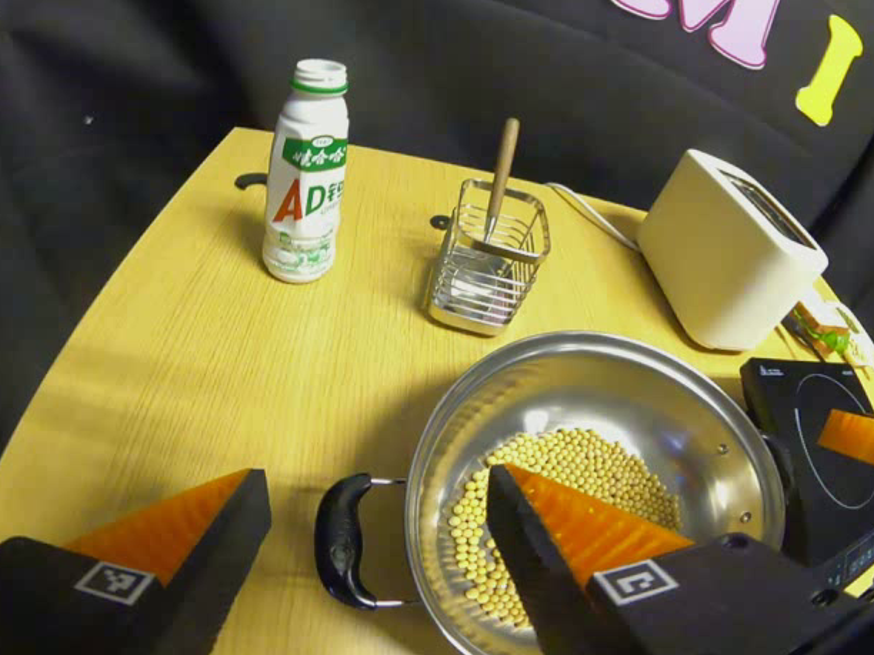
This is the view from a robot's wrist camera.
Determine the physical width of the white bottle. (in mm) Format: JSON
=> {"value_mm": 55}
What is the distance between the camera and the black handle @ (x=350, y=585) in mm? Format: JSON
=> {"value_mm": 160}
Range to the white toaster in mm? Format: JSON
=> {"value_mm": 367}
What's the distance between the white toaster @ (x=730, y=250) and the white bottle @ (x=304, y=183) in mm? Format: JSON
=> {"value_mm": 421}
